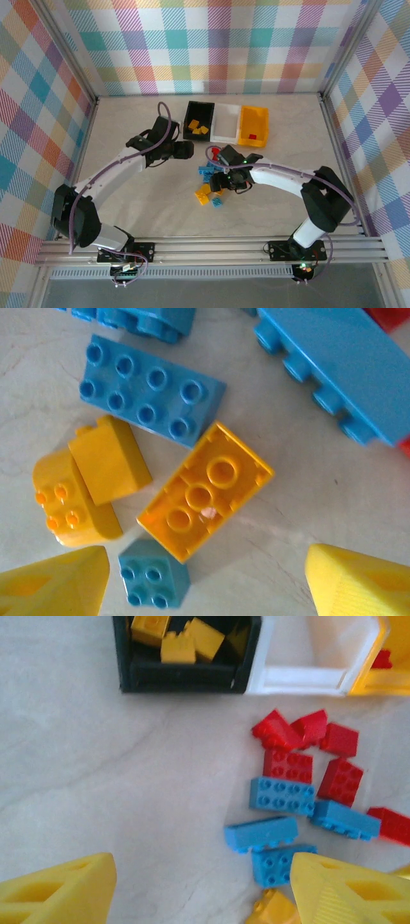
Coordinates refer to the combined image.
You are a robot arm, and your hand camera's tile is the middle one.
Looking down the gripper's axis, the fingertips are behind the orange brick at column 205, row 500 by 0.028 metres.
